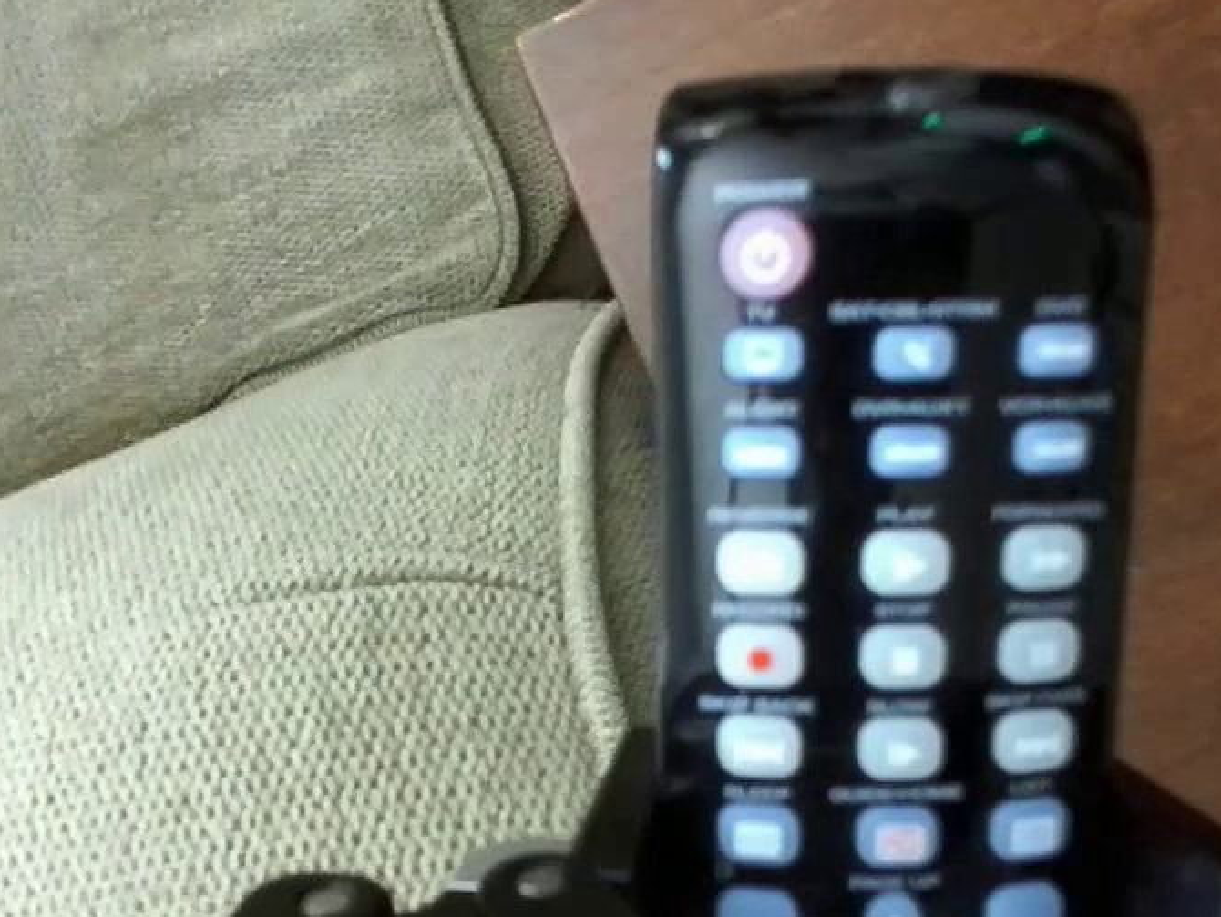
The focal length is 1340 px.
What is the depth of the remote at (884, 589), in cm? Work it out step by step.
True size ≈ 4.6 cm
Opposite edges: (666, 589), (1121, 589)
Size in the image = 1121 - 666 = 455 px
Distance from the camera = focal length * true size / size in the image = 1340 * 4.6 / 455 = 13.5 cm
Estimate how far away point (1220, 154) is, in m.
0.300
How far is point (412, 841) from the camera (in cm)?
23.7
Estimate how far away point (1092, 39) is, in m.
0.304
